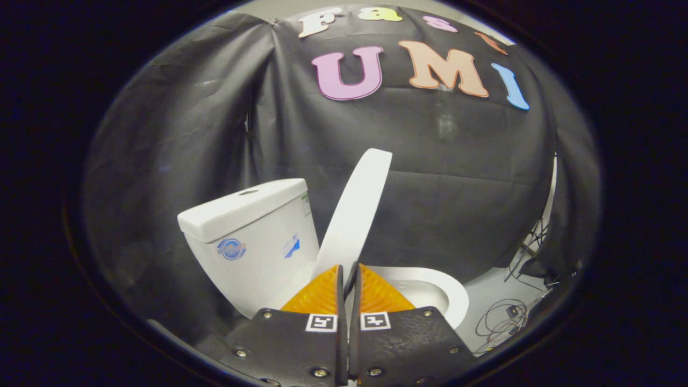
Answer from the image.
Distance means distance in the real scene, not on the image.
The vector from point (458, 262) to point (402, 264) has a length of 27.1 cm.
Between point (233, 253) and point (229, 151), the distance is 50.3 cm.
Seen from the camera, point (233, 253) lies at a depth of 23.5 cm.
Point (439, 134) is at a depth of 55.3 cm.
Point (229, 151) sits 53.2 cm from the camera.
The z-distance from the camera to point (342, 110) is 63.2 cm.
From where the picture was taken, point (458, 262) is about 65.1 cm away.
